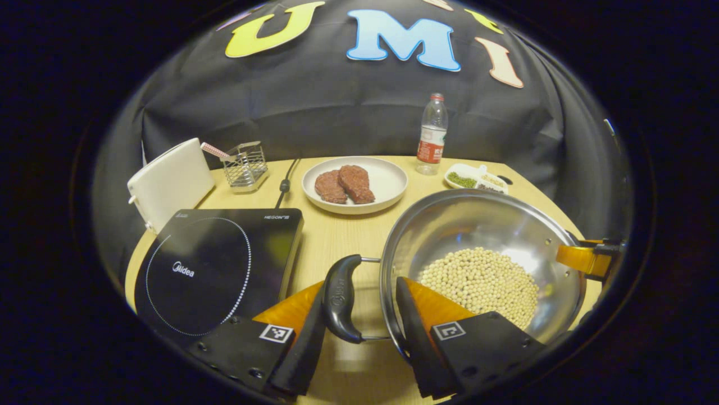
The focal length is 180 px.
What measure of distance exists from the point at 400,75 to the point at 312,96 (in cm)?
26.6

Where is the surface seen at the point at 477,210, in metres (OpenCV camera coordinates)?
(0.165, 0.007, 0.215)

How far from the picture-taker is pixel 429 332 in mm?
64

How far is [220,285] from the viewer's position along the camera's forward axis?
0.417ft

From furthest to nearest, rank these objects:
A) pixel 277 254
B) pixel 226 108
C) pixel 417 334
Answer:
pixel 226 108
pixel 277 254
pixel 417 334

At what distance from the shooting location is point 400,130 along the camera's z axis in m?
0.492

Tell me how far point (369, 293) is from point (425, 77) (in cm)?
61.9

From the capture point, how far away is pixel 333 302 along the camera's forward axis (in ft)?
0.333

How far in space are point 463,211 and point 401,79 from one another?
0.462 metres

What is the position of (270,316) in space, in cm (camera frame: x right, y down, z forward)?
(-5.4, 7.5, 7.9)

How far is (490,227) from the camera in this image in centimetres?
21.6

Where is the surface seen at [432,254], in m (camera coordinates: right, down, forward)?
(0.092, 0.070, 0.211)

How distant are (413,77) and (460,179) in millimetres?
366

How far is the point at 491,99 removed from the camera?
0.381 meters

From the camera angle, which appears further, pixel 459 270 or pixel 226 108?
pixel 226 108

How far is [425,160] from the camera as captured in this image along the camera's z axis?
0.397 metres

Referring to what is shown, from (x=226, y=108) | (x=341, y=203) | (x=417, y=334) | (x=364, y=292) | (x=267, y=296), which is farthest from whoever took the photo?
(x=226, y=108)

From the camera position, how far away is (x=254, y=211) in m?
0.222

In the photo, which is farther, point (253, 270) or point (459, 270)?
point (459, 270)

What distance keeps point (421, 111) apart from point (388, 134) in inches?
5.33

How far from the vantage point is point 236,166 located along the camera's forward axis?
351 millimetres

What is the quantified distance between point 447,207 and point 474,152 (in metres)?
0.481
